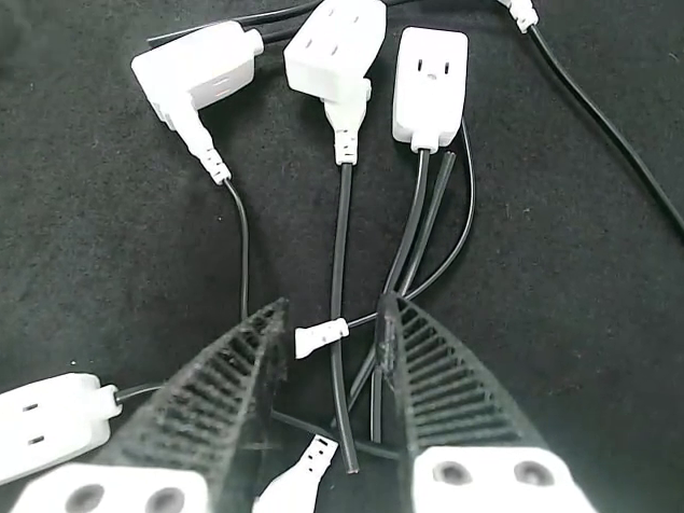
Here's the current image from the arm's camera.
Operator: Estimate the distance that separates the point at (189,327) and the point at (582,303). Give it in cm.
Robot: The distance is about 16.6 centimeters.
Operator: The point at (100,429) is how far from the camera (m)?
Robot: 0.180 meters from the camera.
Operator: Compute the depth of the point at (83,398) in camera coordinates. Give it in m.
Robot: 0.179 meters, roughly.
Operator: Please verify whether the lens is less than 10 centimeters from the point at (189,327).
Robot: No
